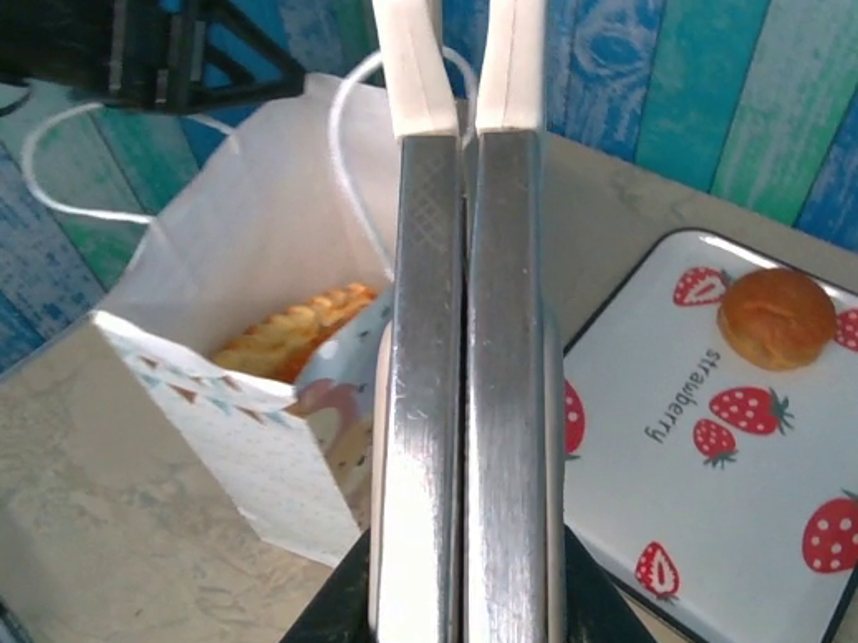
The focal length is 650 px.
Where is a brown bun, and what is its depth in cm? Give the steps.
Pixel: (776, 314)
Endpoints: (731, 285), (821, 350)
Span in pixels = sqrt((821 - 731)^2 + (350 - 285)^2) = 111 px
Actual span ≈ 8.9 cm
Distance = focal length * actual span / span in pixels = 650 * 8.9 / 111 = 52.1 cm
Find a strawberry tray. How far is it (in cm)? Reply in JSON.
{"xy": [731, 488], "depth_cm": 49.3}
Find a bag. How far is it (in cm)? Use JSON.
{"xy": [264, 232], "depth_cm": 40.8}
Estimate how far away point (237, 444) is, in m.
0.348
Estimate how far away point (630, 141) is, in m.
0.744
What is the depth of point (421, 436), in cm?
7.4
